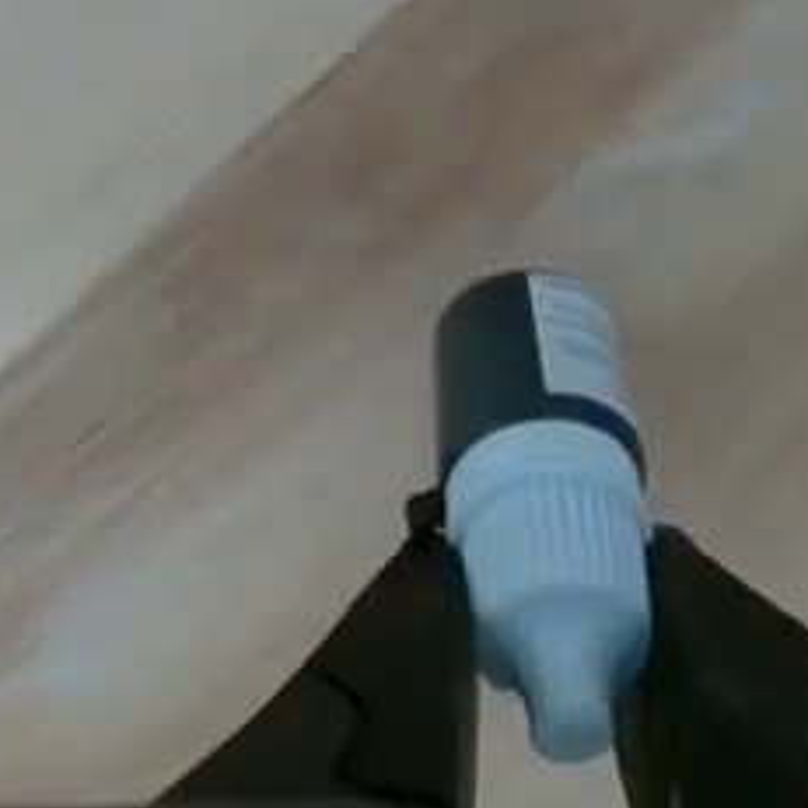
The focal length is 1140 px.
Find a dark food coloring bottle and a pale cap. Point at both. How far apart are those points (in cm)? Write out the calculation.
Dark food coloring bottle: at (536, 365), depth ≈ 9.6 cm
Pale cap: at (550, 529), depth ≈ 8.4 cm
Offset in the image plane ≈ 1.2 cm
Depth offset = 9.6 - 8.4 = 1.2 cm
Total distance = √(offset in the image plane² + depth offset²) = √(1.2² + 1.2²) = 1.7 cm
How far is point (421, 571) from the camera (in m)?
0.093
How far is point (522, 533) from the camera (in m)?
0.085
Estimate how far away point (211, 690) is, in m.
0.142
